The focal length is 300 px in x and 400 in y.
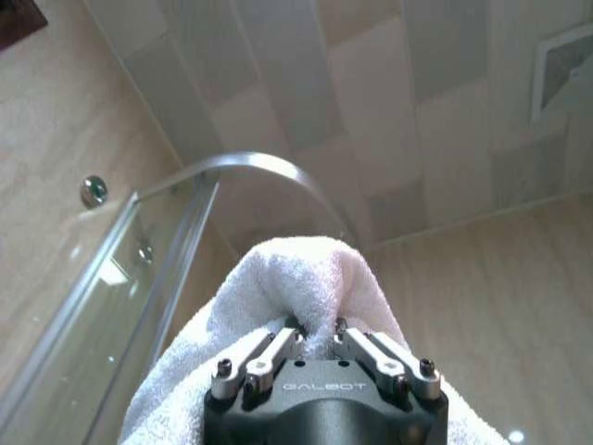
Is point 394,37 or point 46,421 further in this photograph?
point 394,37

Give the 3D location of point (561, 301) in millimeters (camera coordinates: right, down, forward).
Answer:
(1136, 244, 1289)

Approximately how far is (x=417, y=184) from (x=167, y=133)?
1.330 m

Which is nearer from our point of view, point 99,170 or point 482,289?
point 99,170

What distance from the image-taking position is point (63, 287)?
102.4 centimetres

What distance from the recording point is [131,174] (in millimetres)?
1343

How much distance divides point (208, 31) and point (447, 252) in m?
1.468

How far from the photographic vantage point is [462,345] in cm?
135.8

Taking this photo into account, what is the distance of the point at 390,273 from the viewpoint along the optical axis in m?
1.743

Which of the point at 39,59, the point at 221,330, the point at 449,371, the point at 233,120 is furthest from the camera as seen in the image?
the point at 233,120

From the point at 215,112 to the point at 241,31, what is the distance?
1.089 ft

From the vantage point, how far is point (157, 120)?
4.951 feet

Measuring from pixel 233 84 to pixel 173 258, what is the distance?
0.745m

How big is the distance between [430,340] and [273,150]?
40.97 inches

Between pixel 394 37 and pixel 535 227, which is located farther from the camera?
pixel 535 227

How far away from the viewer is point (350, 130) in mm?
1462

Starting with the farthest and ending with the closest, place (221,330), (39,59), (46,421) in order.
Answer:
(39,59) → (46,421) → (221,330)

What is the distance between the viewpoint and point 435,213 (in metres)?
1.692

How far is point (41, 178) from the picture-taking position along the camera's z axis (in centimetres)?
100.3

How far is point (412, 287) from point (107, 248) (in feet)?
4.765

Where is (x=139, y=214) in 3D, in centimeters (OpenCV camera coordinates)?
(-69.4, -4.0, 129.3)

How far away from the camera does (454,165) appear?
151.9 cm

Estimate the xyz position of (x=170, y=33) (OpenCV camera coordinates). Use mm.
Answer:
(-558, -623, 1283)
